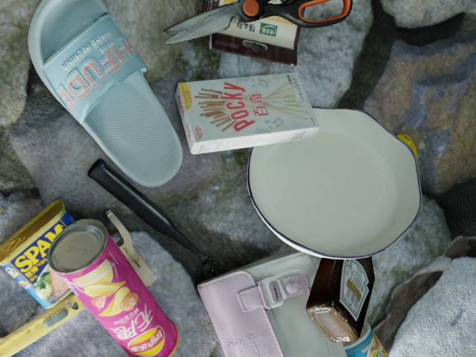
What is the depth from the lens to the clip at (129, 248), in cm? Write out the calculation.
Edges: (106, 211), (151, 284)
Physical size across the line of sight: about 10.5 cm
Apparent size = sqrt((151 - 106)^2 + (284 - 211)^2) = 86 px
Focal length: about 550 px
Distance = focal length * physical size / apparent size = 550 * 10.5 / 86 = 67.2 cm
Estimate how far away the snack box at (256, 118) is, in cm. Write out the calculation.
Edges: (181, 119), (310, 103)
Physical size across the line of sight: about 15.4 cm
Apparent size = sqrt((310 - 181)^2 + (119 - 103)^2) = 130 px
Distance = focal length * physical size / apparent size = 550 * 15.4 / 130 = 65.2 cm
